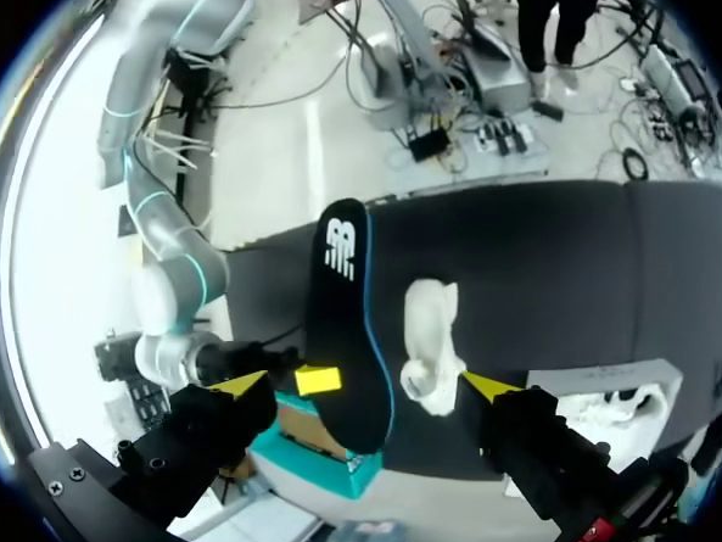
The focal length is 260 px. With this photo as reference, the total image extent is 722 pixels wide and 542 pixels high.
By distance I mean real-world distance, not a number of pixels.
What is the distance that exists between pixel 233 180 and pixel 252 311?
1759mm

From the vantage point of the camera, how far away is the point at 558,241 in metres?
0.370

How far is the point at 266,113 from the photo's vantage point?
181.0 cm

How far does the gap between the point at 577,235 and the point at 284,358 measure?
527mm

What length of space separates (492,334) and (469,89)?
1.066 metres

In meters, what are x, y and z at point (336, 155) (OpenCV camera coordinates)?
(-0.152, -0.715, 1.472)

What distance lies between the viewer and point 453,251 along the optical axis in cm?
47.5

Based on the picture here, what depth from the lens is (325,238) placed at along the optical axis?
0.796 feet

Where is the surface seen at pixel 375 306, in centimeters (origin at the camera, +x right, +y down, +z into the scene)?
(3.2, 7.8, 56.3)

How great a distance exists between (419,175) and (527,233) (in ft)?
2.747

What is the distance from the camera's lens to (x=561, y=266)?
1.212ft

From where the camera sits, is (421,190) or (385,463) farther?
(421,190)

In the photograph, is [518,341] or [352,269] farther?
[518,341]

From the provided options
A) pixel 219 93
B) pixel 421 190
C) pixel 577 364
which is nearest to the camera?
pixel 577 364

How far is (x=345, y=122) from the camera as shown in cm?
142.9

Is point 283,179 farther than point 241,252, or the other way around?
point 283,179

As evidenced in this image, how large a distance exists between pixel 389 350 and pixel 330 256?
38.0 centimetres

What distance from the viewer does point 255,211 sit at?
186.9 cm

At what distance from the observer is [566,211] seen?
14.02 inches

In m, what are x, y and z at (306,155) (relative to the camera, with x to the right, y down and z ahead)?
(-0.372, -0.784, 1.590)

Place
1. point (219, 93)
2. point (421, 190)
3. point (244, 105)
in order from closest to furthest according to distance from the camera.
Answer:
point (421, 190), point (244, 105), point (219, 93)

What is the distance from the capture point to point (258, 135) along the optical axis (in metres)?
1.845

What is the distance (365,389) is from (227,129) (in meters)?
2.843
